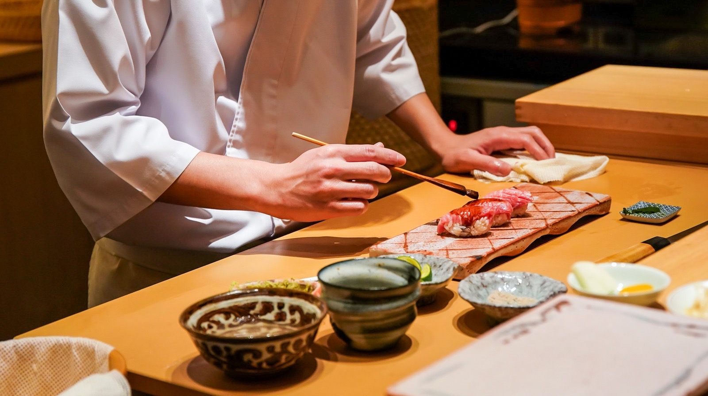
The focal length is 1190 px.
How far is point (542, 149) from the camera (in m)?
1.722
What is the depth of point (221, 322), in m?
1.106
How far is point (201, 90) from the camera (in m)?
1.490
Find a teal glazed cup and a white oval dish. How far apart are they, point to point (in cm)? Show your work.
Teal glazed cup: at (370, 300), depth ≈ 107.0 cm
White oval dish: at (628, 280), depth ≈ 112.2 cm
Offset in the image plane ≈ 24.5 cm
Depth offset = 112.2 − 107.0 = 5.2 cm
Distance = √(offset in the image plane² + depth offset²) = √(24.5² + 5.2²) = 25.0 cm
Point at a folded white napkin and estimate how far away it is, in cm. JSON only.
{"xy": [547, 168], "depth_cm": 164.1}
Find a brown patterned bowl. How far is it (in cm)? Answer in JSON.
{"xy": [253, 329], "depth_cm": 110.8}
